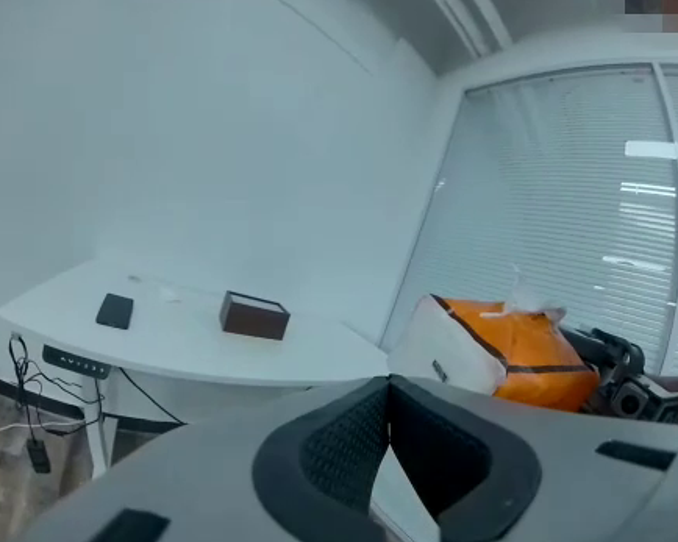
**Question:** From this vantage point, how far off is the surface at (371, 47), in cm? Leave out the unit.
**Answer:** 116.2

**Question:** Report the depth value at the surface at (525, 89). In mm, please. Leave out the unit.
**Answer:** 861

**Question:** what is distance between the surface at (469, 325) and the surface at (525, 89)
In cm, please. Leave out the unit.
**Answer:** 159.5

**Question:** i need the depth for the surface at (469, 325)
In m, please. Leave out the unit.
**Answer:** 0.129

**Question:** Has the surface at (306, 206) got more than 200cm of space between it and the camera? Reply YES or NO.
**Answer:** NO

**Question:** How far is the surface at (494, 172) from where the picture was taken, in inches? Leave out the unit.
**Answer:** 38.0

